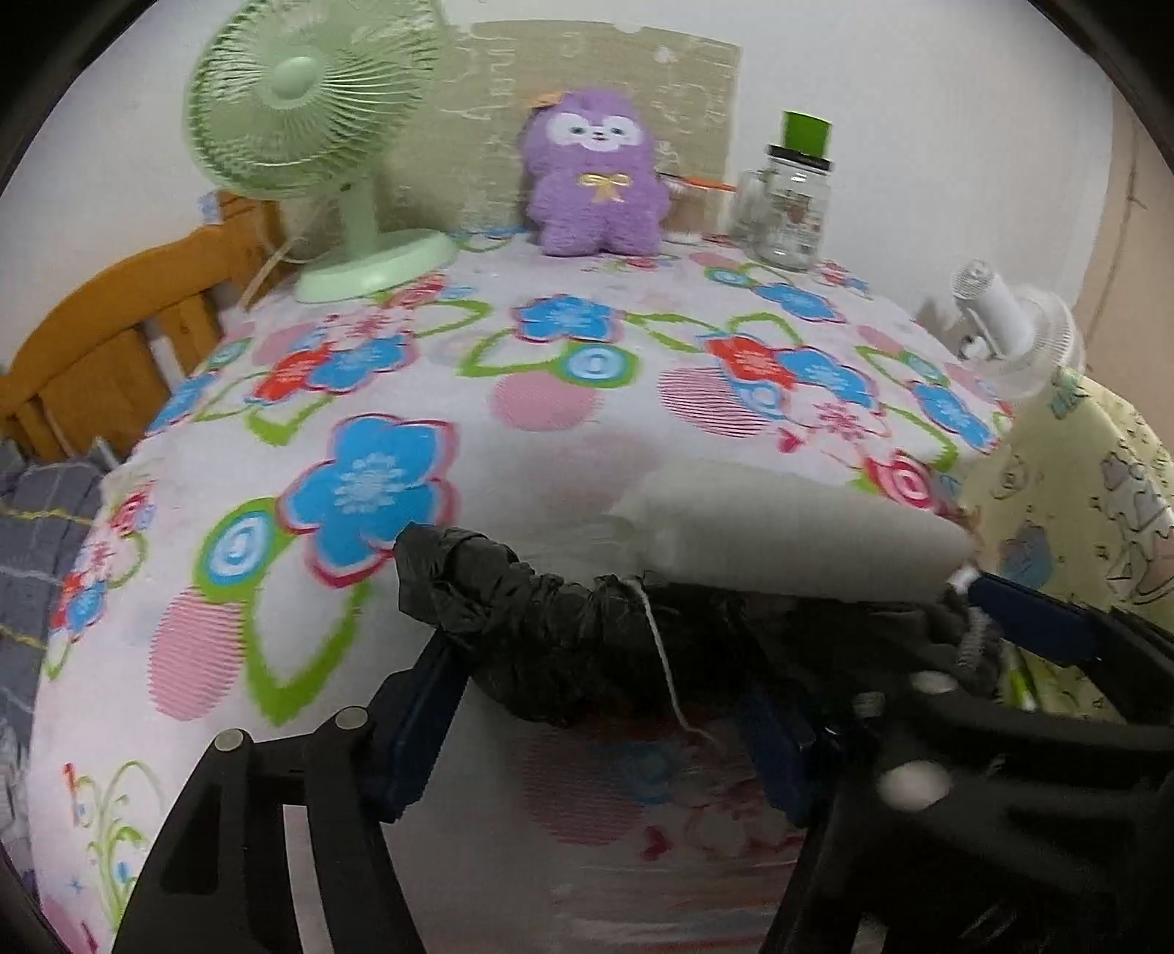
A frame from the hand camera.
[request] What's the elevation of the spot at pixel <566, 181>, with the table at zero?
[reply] It's 74 mm up.
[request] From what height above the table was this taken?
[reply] It's 129 mm up.
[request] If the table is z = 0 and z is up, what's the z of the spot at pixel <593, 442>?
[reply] It's 0 mm up.
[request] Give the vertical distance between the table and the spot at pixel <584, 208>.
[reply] Its height is 48 mm.
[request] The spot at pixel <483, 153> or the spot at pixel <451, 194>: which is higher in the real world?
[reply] It's the spot at pixel <483, 153>.
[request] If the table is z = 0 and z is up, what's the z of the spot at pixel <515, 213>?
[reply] Its height is 18 mm.
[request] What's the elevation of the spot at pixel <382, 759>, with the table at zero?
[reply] It's 51 mm up.
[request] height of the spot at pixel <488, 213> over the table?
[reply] Its height is 21 mm.
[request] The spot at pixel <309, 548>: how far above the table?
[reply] It's 0 mm up.
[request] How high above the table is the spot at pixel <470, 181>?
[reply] Its height is 66 mm.
